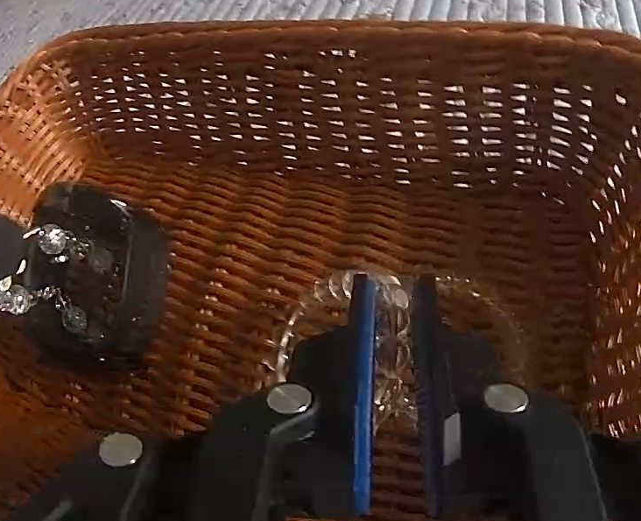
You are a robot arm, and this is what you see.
(1) camera to pixel [586, 314] longer than camera to pixel [158, 131]?
Solution: No
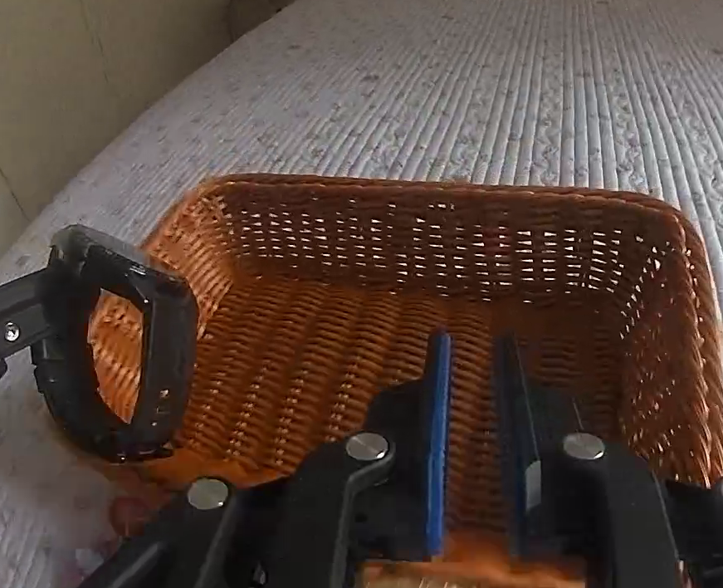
(2) camera to pixel [151, 398] longer than camera to pixel [75, 500]?
Solution: No
